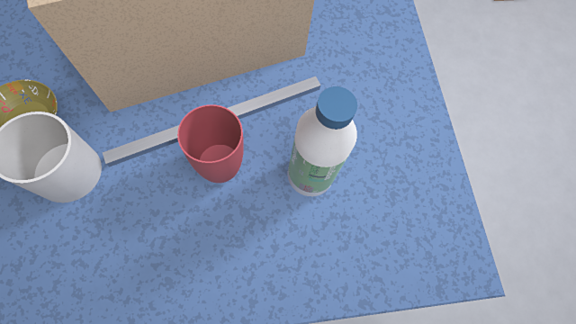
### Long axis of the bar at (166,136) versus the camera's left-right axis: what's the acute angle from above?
25 degrees

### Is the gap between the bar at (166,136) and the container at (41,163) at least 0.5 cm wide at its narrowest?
yes

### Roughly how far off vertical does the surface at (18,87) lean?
38 degrees

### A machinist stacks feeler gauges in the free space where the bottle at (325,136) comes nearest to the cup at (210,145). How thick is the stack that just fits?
4.8 cm

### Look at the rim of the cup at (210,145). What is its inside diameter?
5.8 cm

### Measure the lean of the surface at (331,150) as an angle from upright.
23 degrees

